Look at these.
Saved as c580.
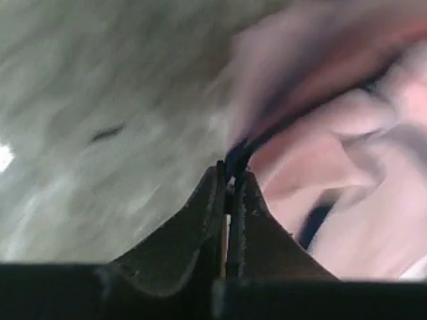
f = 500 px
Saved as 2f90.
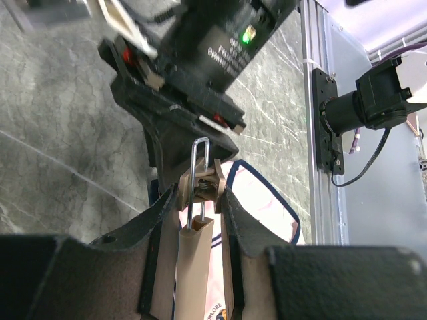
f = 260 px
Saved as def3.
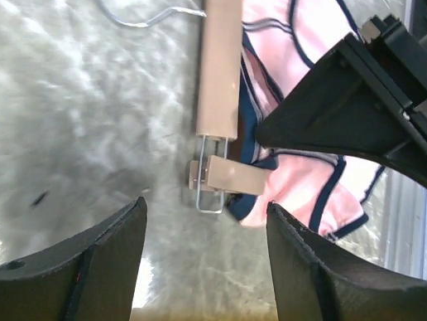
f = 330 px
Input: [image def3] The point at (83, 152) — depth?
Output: around 207mm
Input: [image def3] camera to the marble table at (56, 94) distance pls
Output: around 204mm
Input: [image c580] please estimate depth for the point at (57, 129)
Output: around 167mm
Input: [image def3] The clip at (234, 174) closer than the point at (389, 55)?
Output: no
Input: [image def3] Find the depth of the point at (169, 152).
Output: around 234mm
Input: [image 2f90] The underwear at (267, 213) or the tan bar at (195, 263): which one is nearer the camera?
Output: the tan bar
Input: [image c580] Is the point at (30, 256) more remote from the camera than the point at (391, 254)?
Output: no
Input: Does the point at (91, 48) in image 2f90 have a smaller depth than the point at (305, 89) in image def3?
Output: no
